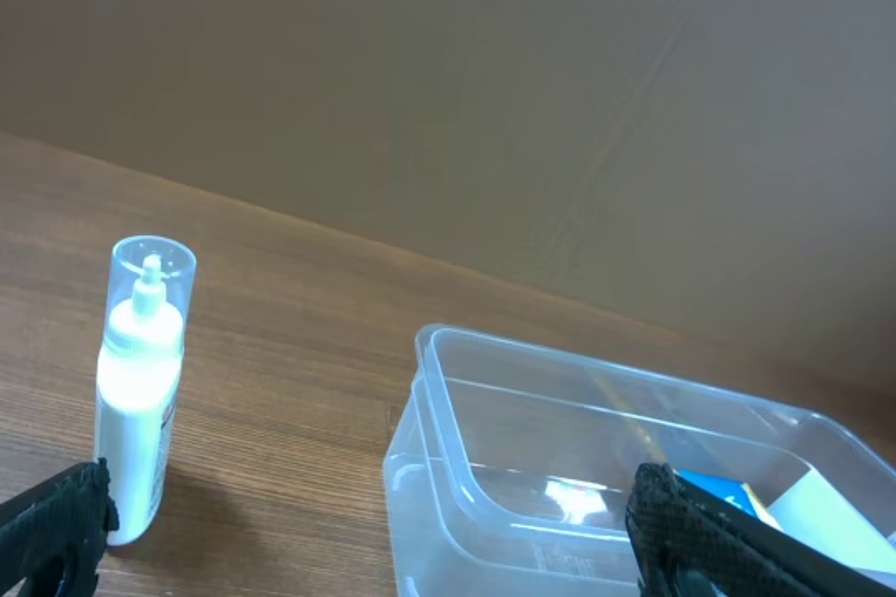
1. What's the grasp width for the bottle? (Unit: inches)
Roughly 1.1 inches
2. Depth comparison between the bottle and the container seen at (x=535, y=422): which is farther?
The container
